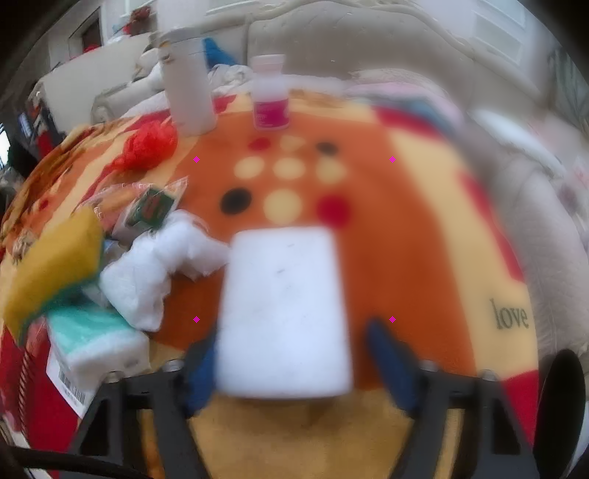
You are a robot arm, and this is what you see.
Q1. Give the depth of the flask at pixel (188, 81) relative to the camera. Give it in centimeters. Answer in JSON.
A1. {"estimate_cm": 20.4}

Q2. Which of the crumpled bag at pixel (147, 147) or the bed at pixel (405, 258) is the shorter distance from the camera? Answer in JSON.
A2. {"estimate": "bed"}

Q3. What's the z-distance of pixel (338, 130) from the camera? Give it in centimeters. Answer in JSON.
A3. {"estimate_cm": 26.5}

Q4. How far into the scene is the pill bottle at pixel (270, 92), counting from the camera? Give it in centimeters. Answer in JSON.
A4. {"estimate_cm": 22.6}

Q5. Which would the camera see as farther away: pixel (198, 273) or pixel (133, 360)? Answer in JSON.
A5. {"estimate": "pixel (198, 273)"}

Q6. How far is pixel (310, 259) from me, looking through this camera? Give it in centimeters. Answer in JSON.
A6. {"estimate_cm": 11.3}

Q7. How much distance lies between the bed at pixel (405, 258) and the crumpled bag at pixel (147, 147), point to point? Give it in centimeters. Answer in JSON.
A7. {"estimate_cm": 28.8}

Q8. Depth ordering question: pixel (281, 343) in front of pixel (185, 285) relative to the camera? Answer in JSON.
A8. {"estimate": true}

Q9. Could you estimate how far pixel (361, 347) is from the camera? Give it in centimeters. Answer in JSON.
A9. {"estimate_cm": 11.2}

